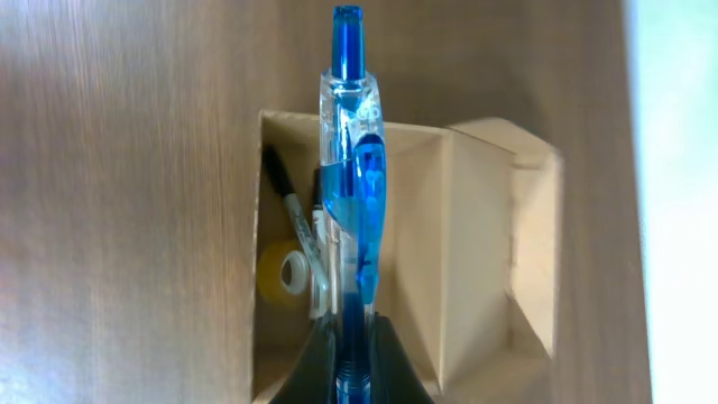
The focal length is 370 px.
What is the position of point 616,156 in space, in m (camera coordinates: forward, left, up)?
(0.441, -0.318, 0.054)

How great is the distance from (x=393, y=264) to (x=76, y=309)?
27.5 centimetres

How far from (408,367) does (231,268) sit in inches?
11.30

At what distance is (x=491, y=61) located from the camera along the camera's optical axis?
40.0 centimetres

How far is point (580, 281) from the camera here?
420mm

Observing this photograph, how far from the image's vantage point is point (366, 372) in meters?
0.081

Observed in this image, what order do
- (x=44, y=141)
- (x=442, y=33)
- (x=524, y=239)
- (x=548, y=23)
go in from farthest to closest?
(x=548, y=23), (x=442, y=33), (x=524, y=239), (x=44, y=141)

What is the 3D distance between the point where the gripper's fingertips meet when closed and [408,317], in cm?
24.4

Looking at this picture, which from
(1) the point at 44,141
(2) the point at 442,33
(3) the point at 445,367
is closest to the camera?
(3) the point at 445,367

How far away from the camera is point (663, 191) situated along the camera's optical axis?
0.422 meters

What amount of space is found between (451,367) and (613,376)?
29.3 cm

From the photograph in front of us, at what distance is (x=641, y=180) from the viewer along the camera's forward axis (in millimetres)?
445

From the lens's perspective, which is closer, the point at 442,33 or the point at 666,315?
the point at 442,33

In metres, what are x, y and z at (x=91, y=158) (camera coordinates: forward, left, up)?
(0.300, 0.220, 0.035)

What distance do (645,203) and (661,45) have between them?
7.26 inches

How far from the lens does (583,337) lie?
41.9 cm

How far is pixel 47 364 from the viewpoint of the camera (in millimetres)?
288

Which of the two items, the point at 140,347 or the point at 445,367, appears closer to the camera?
the point at 445,367

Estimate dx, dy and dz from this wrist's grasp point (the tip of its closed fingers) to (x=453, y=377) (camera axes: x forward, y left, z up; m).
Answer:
(0.179, -0.074, -0.099)

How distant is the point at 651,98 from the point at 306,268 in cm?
44.7

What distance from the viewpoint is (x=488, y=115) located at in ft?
1.300

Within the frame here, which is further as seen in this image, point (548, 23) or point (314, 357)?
point (548, 23)

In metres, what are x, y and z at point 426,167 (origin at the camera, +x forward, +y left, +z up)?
(0.295, -0.057, 0.027)

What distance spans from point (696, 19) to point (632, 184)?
0.601 ft

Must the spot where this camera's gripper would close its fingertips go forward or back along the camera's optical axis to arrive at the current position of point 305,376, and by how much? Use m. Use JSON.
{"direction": "back", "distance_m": 0.032}

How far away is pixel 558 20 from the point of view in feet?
1.393

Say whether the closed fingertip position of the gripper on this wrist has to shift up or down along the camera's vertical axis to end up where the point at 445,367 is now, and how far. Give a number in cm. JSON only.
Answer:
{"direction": "down", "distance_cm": 8.8}
